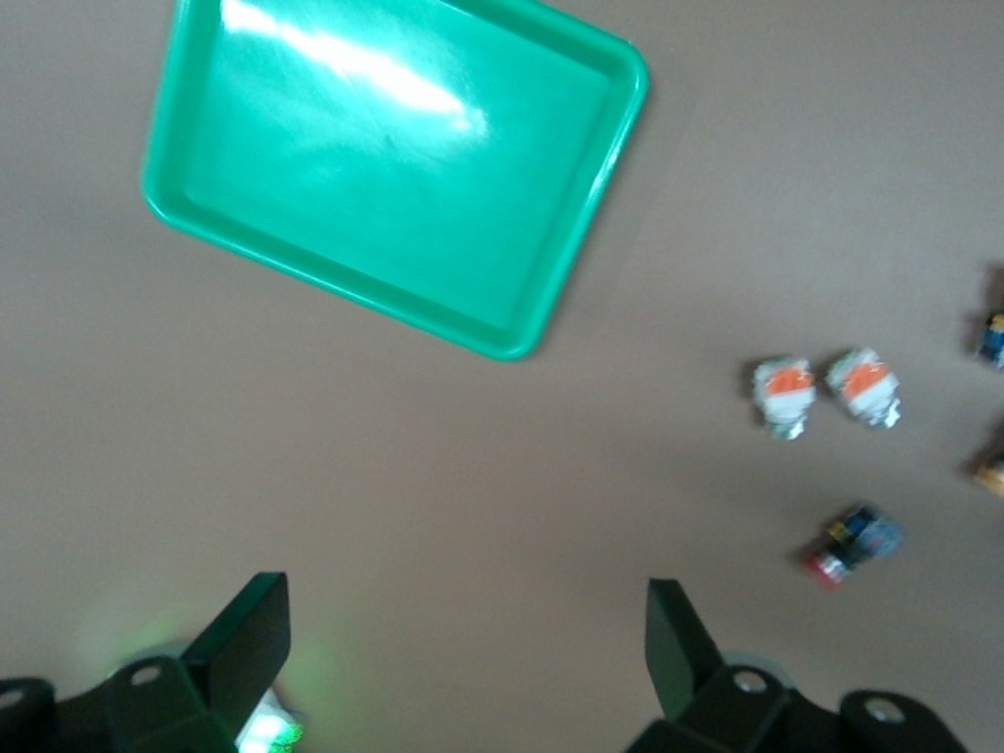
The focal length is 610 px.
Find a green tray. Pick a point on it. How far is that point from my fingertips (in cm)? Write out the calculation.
Where the fingertips would meet: pixel (468, 613), depth ≈ 16.4 cm
Green tray: pixel (410, 156), depth ≈ 47.8 cm
Forward = object depth − fingertip depth = 47.8 − 16.4 = 31.4 cm
Right of the fingertips ≈ -6.6 cm
Down from the fingertips ≈ -24.1 cm
Straight-line distance = √(forward² + right² + down²) = √(31.4² + (-6.6)² + (-24.1)²) = 40.1 cm
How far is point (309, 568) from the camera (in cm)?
60.6
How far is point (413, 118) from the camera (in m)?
0.469
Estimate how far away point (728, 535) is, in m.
0.572
